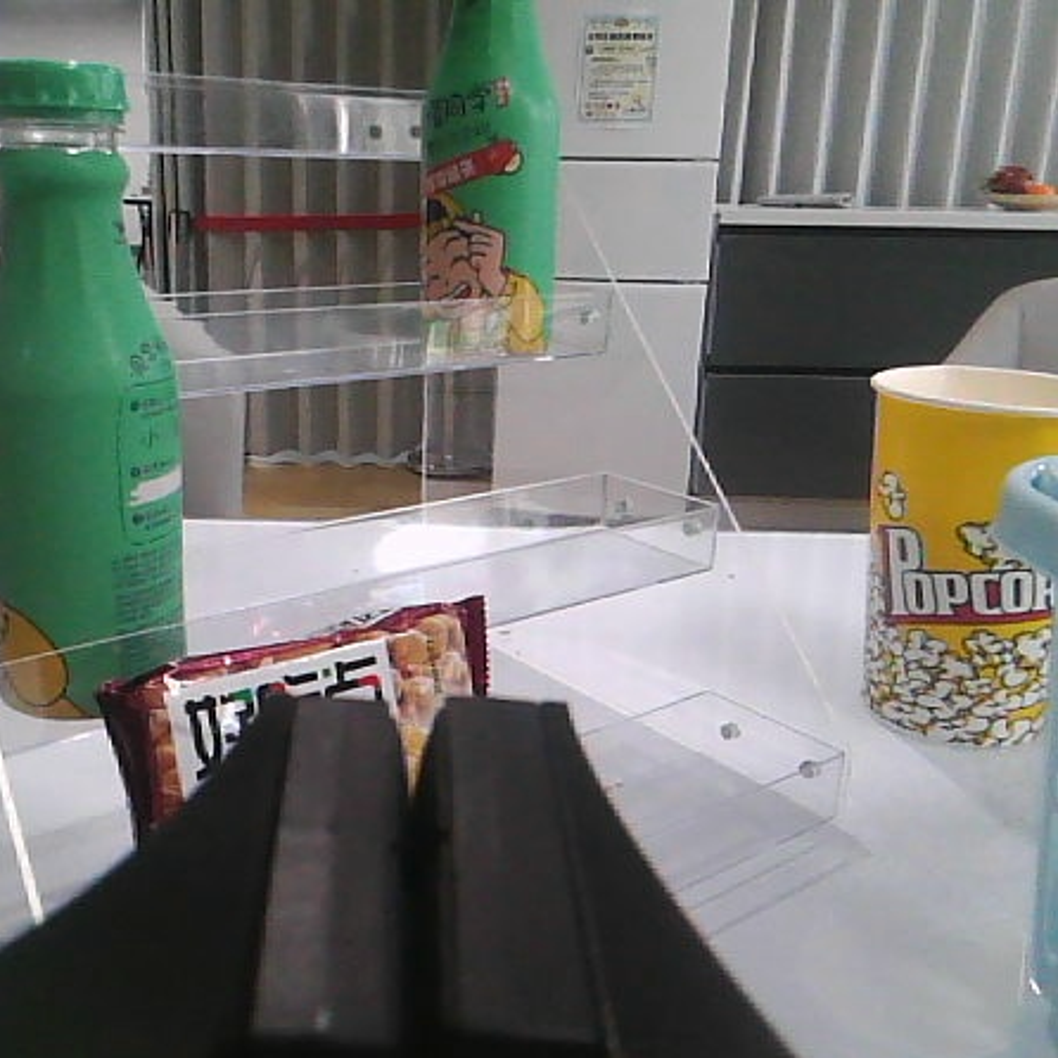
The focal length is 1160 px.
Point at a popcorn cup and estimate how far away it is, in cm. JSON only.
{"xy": [961, 615], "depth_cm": 56.9}
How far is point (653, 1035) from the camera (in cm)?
6.8
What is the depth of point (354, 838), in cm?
8.7
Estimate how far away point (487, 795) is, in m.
0.09
